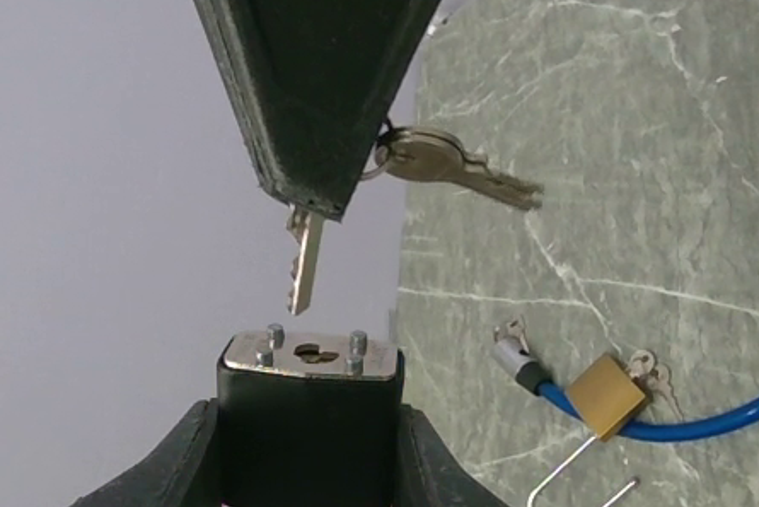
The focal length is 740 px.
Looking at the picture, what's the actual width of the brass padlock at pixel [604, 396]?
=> approx. 0.045 m
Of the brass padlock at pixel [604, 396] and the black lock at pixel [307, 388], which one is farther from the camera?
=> the brass padlock
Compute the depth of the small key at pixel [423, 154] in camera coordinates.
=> approx. 0.127 m
